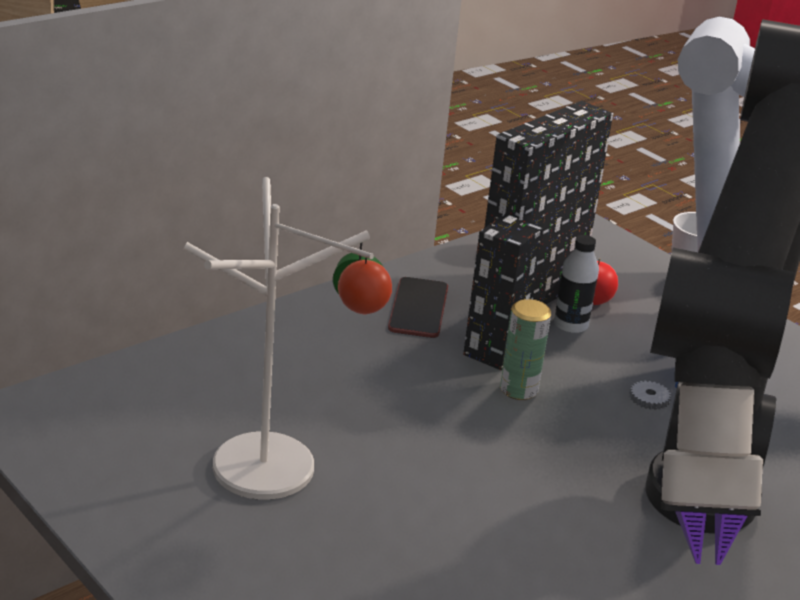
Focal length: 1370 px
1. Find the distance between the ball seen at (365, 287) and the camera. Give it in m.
~1.41 metres
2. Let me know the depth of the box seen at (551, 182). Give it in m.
~1.96 metres
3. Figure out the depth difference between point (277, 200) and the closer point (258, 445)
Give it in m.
~0.73 metres
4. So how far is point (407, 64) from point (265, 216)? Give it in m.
~0.93 metres
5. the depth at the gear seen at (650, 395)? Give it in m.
~1.89 metres
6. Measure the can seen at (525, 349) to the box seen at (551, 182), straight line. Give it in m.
~0.28 metres
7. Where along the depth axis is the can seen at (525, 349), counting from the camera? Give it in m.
~1.83 metres
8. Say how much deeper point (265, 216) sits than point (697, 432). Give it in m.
~0.35 metres
